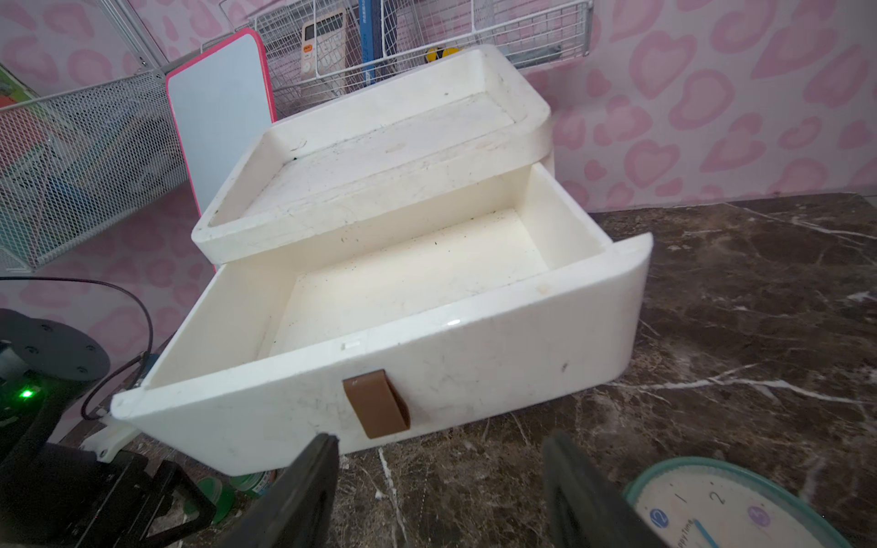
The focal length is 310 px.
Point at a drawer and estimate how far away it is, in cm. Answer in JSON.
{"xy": [312, 318], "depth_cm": 26.0}
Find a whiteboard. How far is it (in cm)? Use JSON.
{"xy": [220, 96], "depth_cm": 41.8}
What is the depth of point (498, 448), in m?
0.30
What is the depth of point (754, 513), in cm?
20.0
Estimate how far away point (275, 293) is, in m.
0.27
